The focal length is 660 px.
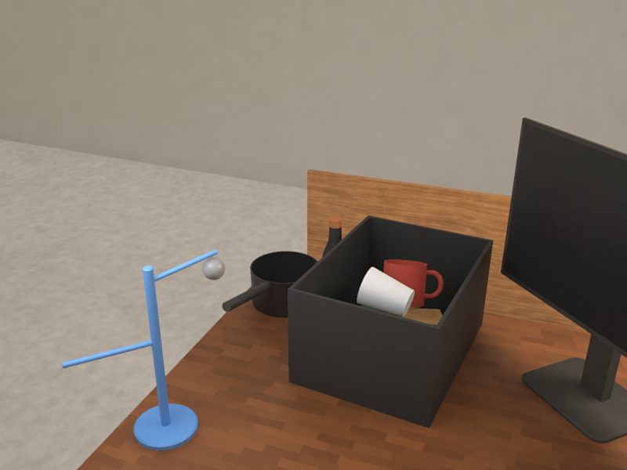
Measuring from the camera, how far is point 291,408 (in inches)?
50.68

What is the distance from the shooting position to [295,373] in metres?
1.34

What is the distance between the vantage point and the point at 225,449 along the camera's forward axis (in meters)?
1.19

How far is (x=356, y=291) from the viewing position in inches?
63.05

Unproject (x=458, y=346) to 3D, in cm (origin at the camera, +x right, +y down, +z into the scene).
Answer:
(29.6, 22.7, 134.6)

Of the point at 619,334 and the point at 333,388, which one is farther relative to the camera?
the point at 333,388

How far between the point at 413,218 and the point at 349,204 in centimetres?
20.0

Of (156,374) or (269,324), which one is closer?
(156,374)

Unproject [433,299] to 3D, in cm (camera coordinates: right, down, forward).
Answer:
(28.7, 15.5, 158.8)

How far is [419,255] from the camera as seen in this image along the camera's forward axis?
1.56 m

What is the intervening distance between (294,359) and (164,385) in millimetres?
270

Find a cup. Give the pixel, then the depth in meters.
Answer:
(385,293), 1.305 meters

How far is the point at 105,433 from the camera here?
2542 millimetres

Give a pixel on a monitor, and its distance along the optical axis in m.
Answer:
(574,267), 1.281 m

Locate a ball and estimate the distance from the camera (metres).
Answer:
[213,269], 1.128 metres

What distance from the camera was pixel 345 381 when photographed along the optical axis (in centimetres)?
128.9

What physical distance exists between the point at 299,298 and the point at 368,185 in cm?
76.8

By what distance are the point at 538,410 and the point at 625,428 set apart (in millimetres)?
154

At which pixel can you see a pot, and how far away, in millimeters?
(272,291), 1555 millimeters

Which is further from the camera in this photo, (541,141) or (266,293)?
(266,293)

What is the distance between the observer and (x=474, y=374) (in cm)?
138.6
